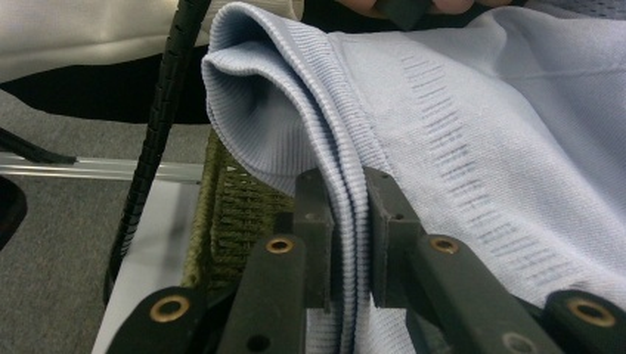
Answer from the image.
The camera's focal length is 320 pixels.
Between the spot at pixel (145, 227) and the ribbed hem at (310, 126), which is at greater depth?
spot at pixel (145, 227)
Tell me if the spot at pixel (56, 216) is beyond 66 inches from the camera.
No
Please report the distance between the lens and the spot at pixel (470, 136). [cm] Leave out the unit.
14.4
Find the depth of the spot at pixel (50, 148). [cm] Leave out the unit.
110.3
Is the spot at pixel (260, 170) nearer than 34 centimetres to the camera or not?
Yes
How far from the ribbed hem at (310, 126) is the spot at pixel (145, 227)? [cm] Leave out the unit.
23.9
